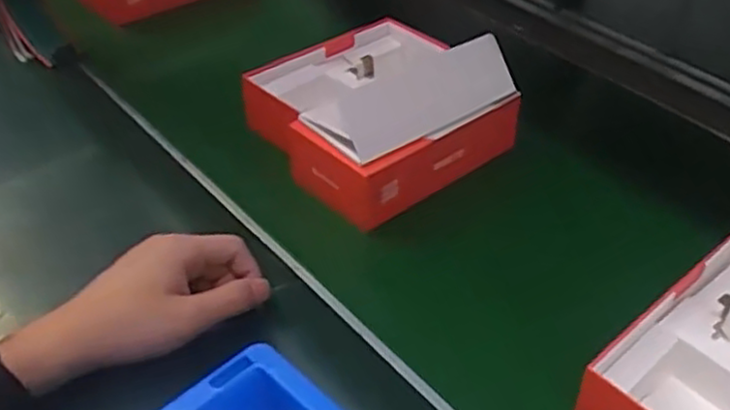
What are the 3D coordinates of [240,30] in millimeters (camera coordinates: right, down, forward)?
(-152, -216, 922)

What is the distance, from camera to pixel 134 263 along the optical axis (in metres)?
0.463

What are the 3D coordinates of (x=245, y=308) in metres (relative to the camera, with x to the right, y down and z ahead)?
(-0.076, 0.067, 0.482)

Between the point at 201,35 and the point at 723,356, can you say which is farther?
the point at 201,35

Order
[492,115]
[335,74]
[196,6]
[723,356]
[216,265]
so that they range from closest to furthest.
[723,356] < [216,265] < [492,115] < [335,74] < [196,6]

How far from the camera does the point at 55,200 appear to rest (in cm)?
62.1

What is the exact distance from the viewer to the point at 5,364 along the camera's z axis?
0.419m

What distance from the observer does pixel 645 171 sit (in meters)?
0.952

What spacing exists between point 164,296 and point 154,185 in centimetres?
17.6

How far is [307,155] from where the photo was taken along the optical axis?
585mm

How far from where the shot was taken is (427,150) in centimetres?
57.1

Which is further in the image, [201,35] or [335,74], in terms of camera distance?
[201,35]

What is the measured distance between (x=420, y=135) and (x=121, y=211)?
252 millimetres

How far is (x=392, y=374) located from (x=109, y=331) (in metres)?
0.169

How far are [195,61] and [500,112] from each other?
1.517 feet

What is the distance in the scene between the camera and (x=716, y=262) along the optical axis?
48.3 cm

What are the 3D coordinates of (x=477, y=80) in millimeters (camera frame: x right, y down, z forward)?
(92, -102, 593)

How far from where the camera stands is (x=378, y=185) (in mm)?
546

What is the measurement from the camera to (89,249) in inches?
24.23

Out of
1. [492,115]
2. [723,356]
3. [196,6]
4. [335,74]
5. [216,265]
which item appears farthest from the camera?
[196,6]

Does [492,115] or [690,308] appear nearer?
[690,308]

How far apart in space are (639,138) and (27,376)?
77.6 centimetres

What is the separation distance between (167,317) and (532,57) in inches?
36.59
